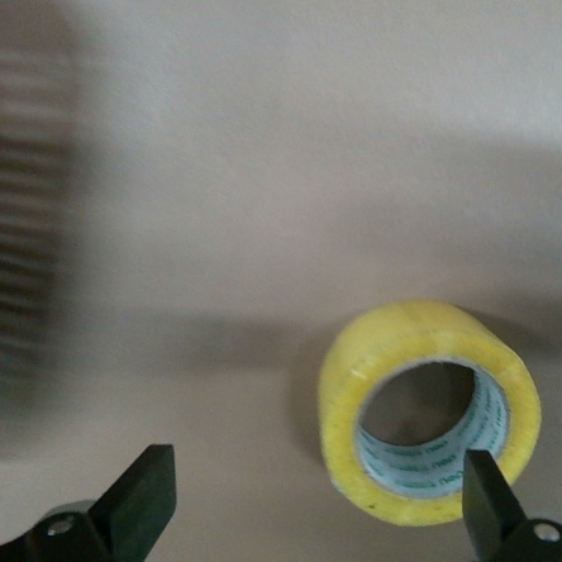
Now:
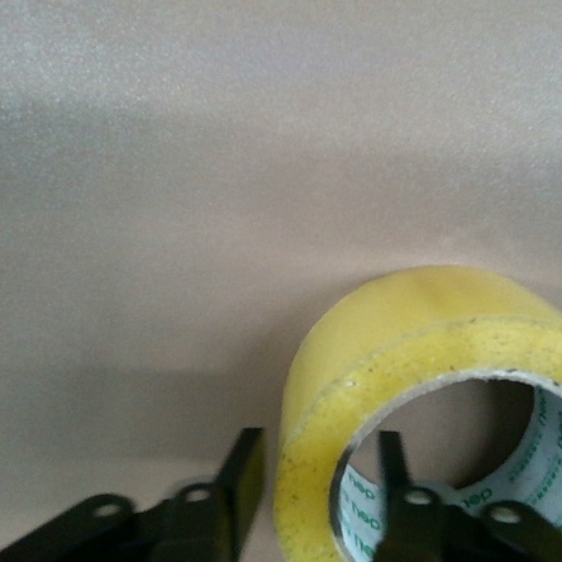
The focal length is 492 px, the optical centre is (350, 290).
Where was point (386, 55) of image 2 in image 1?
[391, 182]
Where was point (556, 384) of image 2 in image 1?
[478, 366]
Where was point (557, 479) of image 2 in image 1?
[484, 429]
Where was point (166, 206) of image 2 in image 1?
[262, 261]
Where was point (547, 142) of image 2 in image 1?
[480, 231]
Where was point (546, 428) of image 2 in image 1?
[480, 400]
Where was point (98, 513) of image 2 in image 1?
on the gripper
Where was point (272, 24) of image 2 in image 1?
[330, 165]
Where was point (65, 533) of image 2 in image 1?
on the gripper
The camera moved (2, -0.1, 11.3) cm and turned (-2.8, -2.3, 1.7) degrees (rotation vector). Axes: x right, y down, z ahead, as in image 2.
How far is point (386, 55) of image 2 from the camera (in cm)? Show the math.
Same point in image 1: (391, 182)
Lens distortion: small
With the camera's turn undone = (391, 182) rotated by (2.8, 2.3, -1.7) degrees = (408, 155)
Parallax in y = 155 - 55 = 100 px
Pixels from centre = 155 - 290 = -135 px
Depth = (focal length * move down - pixels from centre * move ahead) / parallax = (492 * (-0.1) - (-135) * 11.3) / 100 = (-49.2 - (-1525.5)) / 100 = 1476.3 / 100 = 14.8 cm
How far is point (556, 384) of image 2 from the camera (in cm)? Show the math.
Same point in image 1: (478, 366)
Lens distortion: small
With the camera's turn undone = (478, 366) rotated by (2.8, 2.3, -1.7) degrees = (500, 338)
Parallax in x = 500 - 556 = -56 px
Pixels from centre = 500 - 350 = 150 px
Depth = (focal length * move right - pixels from centre * move ahead) / parallax = (492 * 2 - 150 * 11.3) / (-56) = (984 - 1695) / (-56) = -711 / (-56) = 12.7 cm
